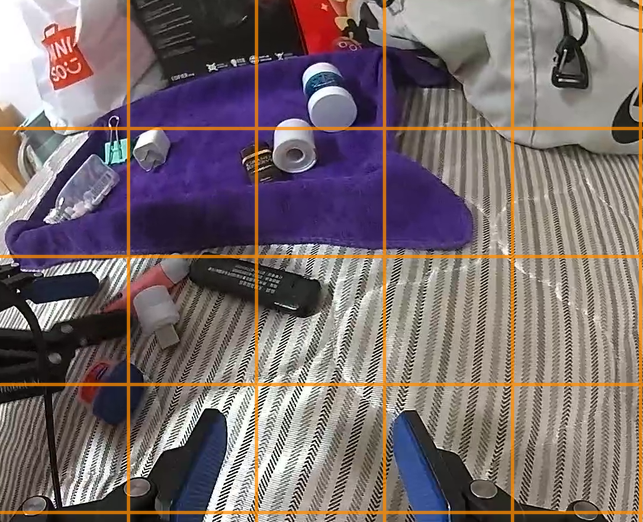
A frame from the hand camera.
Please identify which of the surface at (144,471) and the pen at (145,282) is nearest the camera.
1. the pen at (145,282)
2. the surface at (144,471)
2. the surface at (144,471)
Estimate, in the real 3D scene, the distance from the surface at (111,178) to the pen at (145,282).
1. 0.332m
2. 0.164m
2. 0.164m
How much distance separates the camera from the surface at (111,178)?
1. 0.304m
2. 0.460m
1. 0.304m
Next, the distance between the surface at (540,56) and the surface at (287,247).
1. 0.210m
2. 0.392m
1. 0.210m
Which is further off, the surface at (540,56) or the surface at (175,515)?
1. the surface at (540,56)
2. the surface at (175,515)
1. the surface at (540,56)
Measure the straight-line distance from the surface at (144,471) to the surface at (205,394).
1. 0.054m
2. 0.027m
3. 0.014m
1. 0.054m
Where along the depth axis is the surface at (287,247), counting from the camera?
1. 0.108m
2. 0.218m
2. 0.218m
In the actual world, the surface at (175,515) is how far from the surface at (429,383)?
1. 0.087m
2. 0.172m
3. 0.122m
3. 0.122m
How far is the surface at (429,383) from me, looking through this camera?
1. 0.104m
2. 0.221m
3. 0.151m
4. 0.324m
3. 0.151m
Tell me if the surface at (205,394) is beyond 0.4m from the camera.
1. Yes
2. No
2. No
